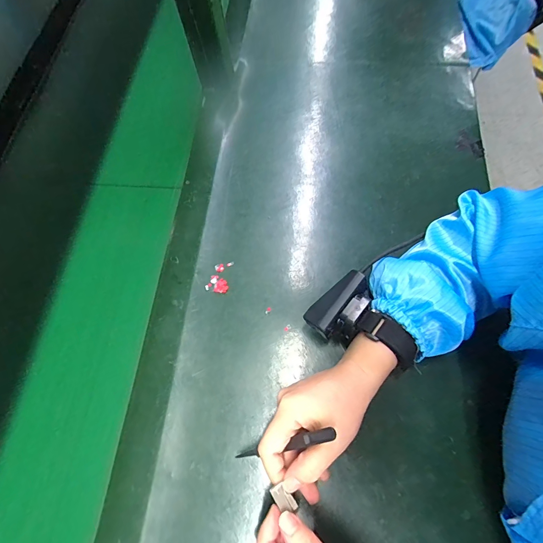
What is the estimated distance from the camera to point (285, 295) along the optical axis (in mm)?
372

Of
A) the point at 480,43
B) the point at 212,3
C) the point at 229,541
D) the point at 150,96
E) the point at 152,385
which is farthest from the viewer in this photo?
the point at 480,43

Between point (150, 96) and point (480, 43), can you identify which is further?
point (480, 43)

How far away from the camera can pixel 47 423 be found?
344 mm

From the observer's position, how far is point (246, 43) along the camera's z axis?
0.54 metres

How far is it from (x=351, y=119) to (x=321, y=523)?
47.8cm

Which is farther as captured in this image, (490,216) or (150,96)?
(150,96)

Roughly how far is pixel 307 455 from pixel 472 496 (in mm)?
168

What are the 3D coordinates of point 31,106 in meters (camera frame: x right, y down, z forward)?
(-0.395, -0.272, 0.538)

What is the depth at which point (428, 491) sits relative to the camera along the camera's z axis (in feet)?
0.97

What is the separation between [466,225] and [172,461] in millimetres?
354

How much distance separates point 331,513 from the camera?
29.7 cm

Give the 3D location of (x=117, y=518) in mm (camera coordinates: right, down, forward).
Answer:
(-140, 226, 298)

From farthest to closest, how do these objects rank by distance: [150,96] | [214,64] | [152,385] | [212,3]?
[150,96]
[214,64]
[212,3]
[152,385]

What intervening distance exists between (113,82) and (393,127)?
50.6cm

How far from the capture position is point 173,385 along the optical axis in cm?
33.7

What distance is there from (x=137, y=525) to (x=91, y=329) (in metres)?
0.20

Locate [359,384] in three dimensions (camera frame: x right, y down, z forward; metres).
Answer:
(0.074, 0.095, 0.275)

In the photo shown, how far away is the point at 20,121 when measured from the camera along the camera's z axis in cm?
52.1

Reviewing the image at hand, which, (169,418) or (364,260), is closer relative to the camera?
(169,418)

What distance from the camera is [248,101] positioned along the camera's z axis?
48.3 centimetres

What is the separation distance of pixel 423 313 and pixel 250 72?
1.430ft

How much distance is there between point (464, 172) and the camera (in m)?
0.42
